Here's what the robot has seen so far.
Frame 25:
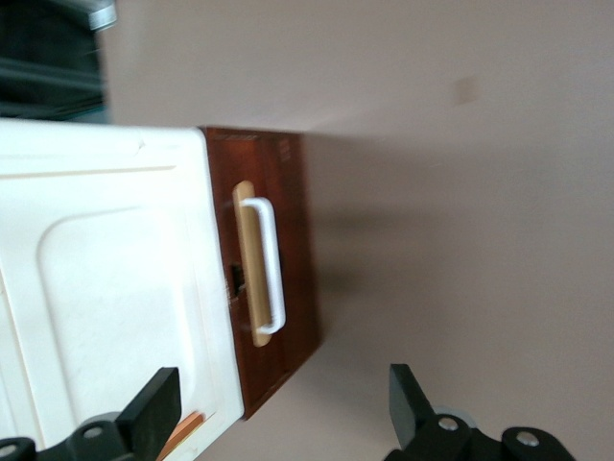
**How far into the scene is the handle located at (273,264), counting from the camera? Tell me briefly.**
44.7 cm, roughly.

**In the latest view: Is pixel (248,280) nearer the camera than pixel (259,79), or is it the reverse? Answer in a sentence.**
Pretty sure it's pixel (248,280).

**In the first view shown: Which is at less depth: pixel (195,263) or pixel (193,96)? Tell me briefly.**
Pixel (195,263), I think.

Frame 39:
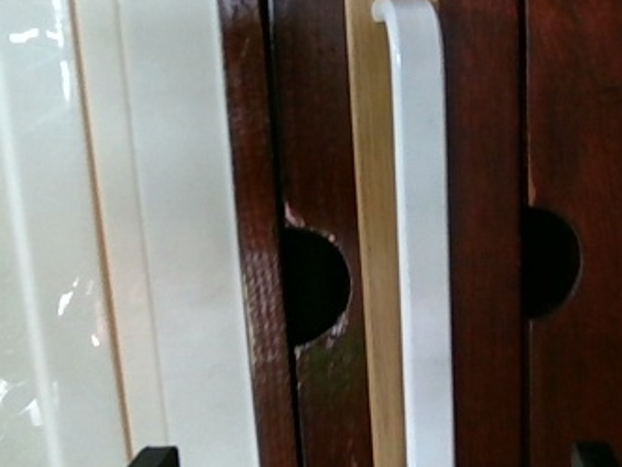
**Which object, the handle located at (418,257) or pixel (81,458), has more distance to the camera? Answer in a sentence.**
Pixel (81,458) is the more distant one.

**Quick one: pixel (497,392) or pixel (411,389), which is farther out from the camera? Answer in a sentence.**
I'd go with pixel (497,392).

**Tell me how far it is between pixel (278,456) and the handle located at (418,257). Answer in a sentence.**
It's about 9.5 cm.

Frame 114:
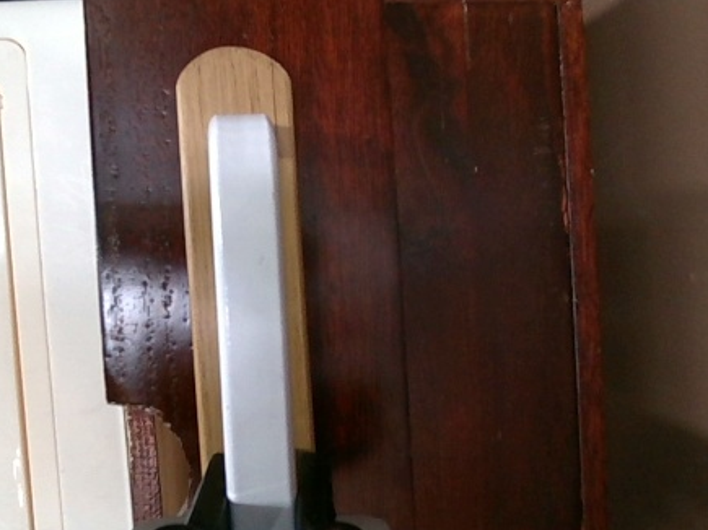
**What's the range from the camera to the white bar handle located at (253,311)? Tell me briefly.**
Estimated at 13.1 cm.

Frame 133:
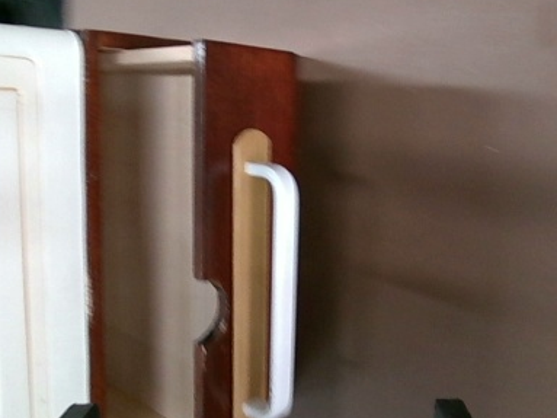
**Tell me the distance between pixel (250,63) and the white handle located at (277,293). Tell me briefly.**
Roughly 14.2 cm.

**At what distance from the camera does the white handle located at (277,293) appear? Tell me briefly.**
About 35.5 cm.

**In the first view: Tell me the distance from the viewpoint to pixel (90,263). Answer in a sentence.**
The depth is 28.7 cm.

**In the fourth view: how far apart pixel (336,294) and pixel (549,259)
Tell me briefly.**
Roughly 19.5 cm.

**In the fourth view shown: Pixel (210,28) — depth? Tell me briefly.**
Depth: 58.2 cm.

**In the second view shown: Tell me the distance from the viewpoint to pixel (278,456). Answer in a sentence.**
Pixel (278,456) sits about 25.6 cm away.

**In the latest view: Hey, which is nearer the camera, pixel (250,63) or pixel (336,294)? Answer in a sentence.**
Pixel (250,63) is closest.

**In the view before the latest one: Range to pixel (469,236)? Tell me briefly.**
Maybe 27.1 cm.

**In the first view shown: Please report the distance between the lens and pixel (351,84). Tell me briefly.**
Estimated at 50.1 cm.

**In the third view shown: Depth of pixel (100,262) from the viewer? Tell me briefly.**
About 15.7 cm.

